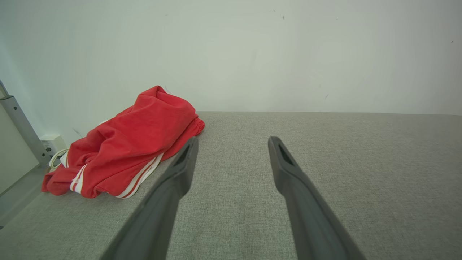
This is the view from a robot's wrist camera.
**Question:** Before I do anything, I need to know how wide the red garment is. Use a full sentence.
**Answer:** To fit around the red garment, the fingers should spread 9.8 cm.

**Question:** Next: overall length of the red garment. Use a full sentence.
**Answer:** The longest visible dimension of the red garment is 18.8 cm.

